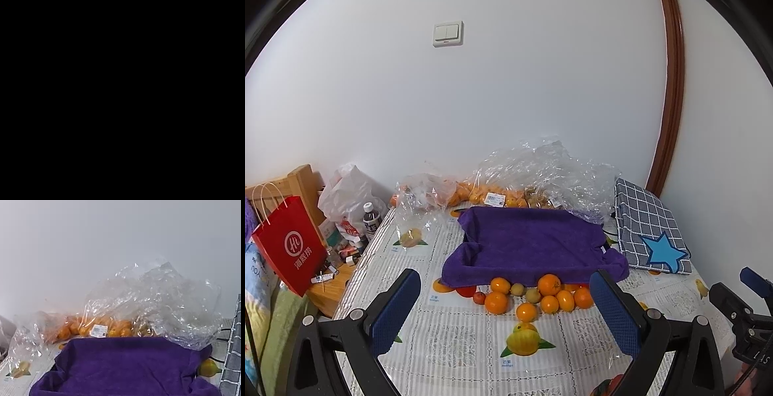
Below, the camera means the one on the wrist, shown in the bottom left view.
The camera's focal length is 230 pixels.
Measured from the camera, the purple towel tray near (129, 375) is 47 cm away.
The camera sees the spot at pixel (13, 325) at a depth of 88 cm.
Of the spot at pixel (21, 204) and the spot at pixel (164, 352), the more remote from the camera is the spot at pixel (21, 204).
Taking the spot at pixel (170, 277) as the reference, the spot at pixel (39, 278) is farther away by 14 cm.
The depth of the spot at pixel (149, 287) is 65 cm.
